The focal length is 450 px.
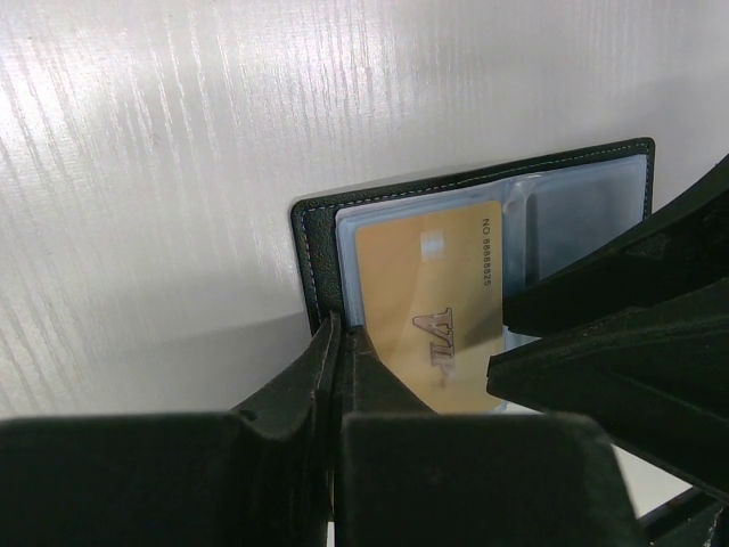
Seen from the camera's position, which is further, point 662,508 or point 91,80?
point 662,508

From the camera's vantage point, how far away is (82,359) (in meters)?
0.125

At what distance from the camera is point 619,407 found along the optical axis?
12.8cm

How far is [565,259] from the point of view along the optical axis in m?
0.177

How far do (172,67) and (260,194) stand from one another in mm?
39

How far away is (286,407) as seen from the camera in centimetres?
8.0

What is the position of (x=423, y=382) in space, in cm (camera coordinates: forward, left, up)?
(16.3, -2.0, -3.8)

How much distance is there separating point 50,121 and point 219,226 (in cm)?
4.7

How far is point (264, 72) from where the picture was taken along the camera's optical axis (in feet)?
0.406

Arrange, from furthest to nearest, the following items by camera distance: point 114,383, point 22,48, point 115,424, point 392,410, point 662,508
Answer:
point 662,508
point 114,383
point 22,48
point 392,410
point 115,424

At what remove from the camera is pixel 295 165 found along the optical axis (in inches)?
5.27

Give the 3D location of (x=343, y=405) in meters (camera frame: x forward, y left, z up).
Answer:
(0.081, 0.004, -0.023)

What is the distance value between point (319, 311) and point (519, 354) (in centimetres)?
6.5

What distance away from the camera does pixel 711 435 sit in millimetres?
119

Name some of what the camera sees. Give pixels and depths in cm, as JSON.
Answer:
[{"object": "tan-gold credit card", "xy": [428, 302], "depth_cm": 15.5}]

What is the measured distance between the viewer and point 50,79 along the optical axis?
106 mm

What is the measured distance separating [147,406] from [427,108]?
12.9 centimetres

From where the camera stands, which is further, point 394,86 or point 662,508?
point 662,508
